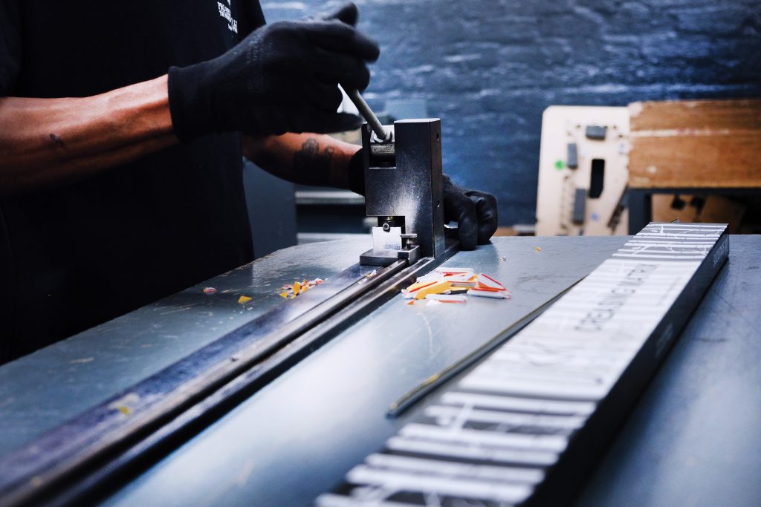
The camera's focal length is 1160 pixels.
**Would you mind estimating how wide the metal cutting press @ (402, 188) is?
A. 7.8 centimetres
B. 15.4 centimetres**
A

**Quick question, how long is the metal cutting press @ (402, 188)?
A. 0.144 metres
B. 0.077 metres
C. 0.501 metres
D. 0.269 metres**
A

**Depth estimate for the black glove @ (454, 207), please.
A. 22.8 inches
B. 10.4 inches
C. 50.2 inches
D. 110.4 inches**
C

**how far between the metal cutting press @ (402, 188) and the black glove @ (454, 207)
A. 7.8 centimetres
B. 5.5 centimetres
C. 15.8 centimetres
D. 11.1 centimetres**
D

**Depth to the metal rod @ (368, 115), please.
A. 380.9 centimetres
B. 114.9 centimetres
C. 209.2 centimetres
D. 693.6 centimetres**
B

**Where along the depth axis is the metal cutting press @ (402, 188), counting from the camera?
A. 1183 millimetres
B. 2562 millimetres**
A

